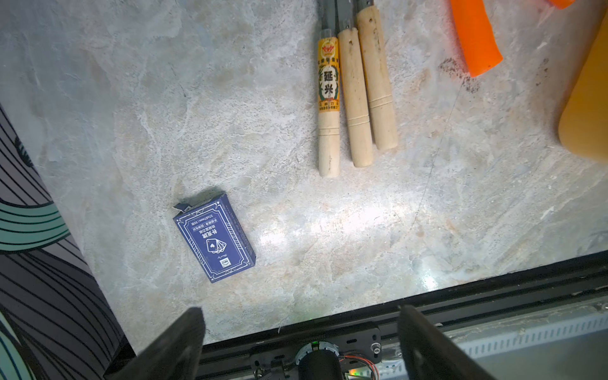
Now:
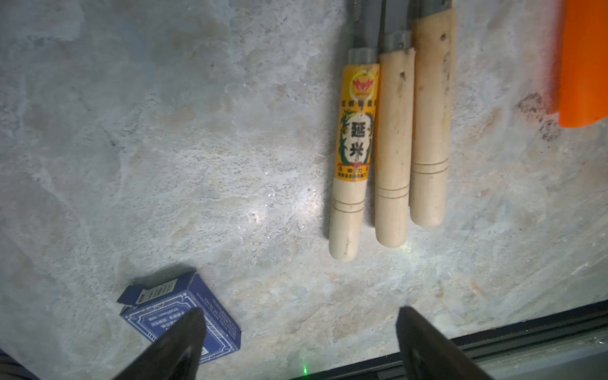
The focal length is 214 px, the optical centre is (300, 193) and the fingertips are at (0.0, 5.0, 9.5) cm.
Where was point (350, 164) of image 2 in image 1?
[325, 100]
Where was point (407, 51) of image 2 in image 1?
[351, 29]
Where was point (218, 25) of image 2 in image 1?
[248, 26]
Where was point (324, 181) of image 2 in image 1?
[313, 122]
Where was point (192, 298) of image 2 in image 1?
[223, 207]
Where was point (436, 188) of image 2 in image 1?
[385, 115]
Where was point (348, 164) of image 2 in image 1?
[324, 100]
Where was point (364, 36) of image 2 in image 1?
[327, 24]
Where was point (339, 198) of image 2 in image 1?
[321, 126]
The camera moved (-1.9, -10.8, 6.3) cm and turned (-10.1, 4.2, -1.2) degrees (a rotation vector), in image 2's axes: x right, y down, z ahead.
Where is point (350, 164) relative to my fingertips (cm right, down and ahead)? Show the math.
Match in image 1: (325, 100)
Lens distortion: small
Corrected for the turn = (325, 100) rotated by (10.1, -4.2, 1.2) degrees = (313, 52)
Disparity in y = 52 − 164 = -112 px
Pixels from centre = 52 − 193 = -141 px
Depth = (focal length × move down − pixels from centre × move ahead) / disparity = (214 × (-10.8) − (-141) × 6.3) / (-112) = (-2311.2 − (-888.3)) / (-112) = -1422.9 / (-112) = 12.7 cm
Right of the camera = (x − centre x) × depth / focal length = (350 − 300) × 12.7 / 214 = 3.0 cm
Down from the camera = (y − centre y) × depth / focal length = (164 − 193) × 12.7 / 214 = -1.7 cm
From the fingertips = (right, down, depth) − fingertips = (3.0, -1.7, 12.7) − (0.0, 5.0, 9.5) = (3.0, -6.7, 3.2) cm
Between the fingers? no
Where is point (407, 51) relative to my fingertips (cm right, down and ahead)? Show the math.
Match in image 1: (351, 29)
Lens distortion: small, but non-square pixels can throw off triangulation
Depth ≈ 11.5 cm
Right of the camera ≈ 5.8 cm
Down from the camera ≈ -7.2 cm
From the fingertips = (right, down, depth) − fingertips = (5.8, -7.2, 11.5) − (0.0, 5.0, 9.5) = (5.8, -12.2, 2.0) cm
Between the fingers? no
